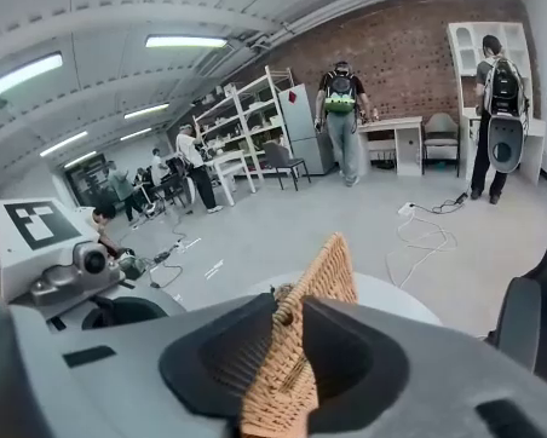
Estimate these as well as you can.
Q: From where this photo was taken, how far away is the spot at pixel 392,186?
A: Around 195.5 centimeters
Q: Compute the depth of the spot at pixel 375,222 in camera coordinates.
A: Around 152.8 centimeters
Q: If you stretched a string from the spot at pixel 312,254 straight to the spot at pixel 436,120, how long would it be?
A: Around 250.6 centimeters
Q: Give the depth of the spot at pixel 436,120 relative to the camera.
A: Around 172.6 centimeters
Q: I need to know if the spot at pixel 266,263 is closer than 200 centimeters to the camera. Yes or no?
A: Yes
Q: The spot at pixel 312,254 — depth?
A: Around 145.4 centimeters
